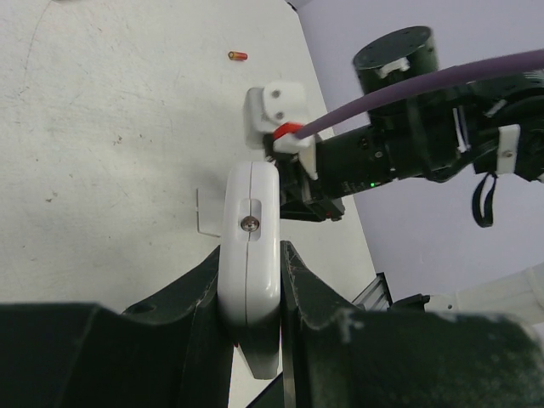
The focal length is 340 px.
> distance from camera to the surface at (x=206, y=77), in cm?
42.2 cm.
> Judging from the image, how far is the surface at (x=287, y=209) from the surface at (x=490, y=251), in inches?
23.0 in.
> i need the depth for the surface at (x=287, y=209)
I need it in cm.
35.8 cm.
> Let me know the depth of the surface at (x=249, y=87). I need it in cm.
51.6 cm.
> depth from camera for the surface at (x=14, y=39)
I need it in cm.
23.2 cm.
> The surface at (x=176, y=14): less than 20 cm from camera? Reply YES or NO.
NO.
